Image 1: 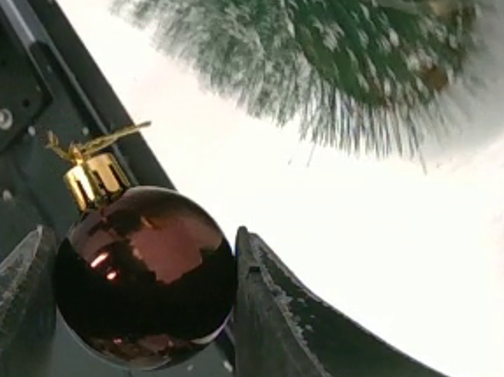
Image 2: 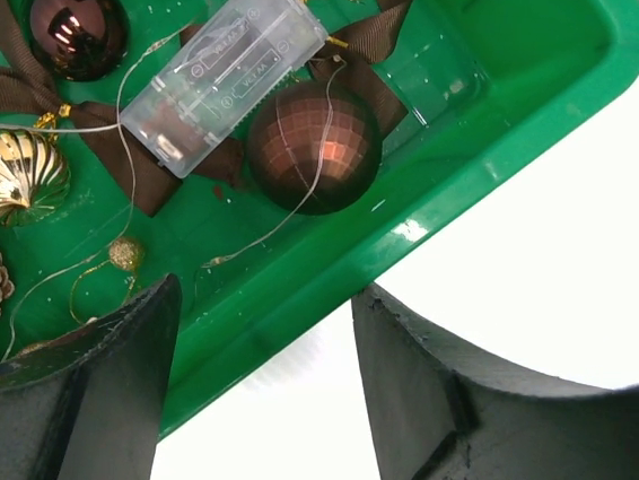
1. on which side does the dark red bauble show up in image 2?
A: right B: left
B
